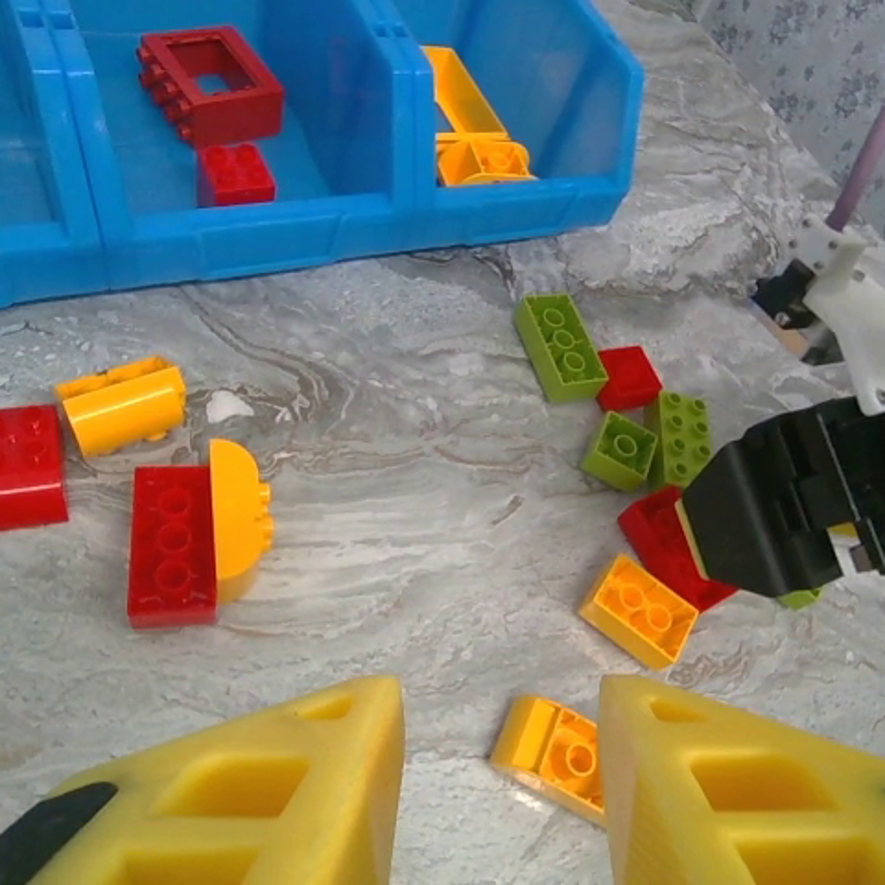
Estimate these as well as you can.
(1) Should a planner that only sees the left half of the picture be able to grasp the long red brick at (172,544)?
Solution: yes
(2) Which way do you tap the long red brick at (172,544), left or right in this view, to close the gap between it and the red square brick at (15,465)?
Solution: left
(3) Scanning the photo bottom row first and moving up, which gets encountered earlier, the orange rounded brick at (124,406) or the long red brick at (172,544)?
Solution: the long red brick
(4) If you read the image row by row starting at the top edge, which of the orange rounded brick at (124,406) or the long red brick at (172,544) comes up first?
Solution: the orange rounded brick
(5) After spinning the image a full circle, would the red square brick at (15,465) lie left or right of centre?
Solution: left
